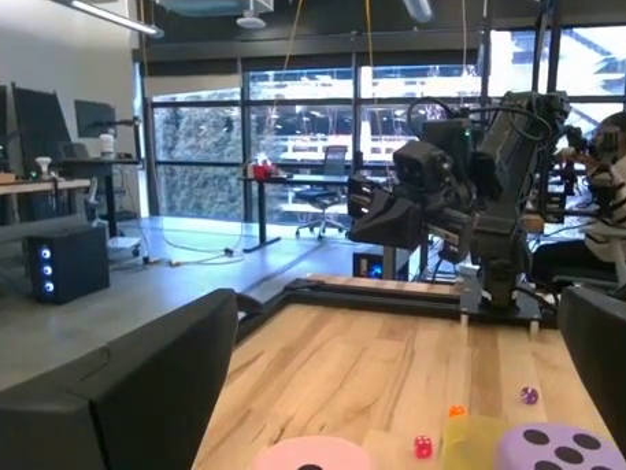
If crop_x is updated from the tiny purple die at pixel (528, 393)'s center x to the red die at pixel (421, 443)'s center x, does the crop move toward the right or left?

Left

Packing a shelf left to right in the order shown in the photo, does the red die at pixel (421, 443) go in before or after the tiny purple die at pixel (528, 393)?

Before

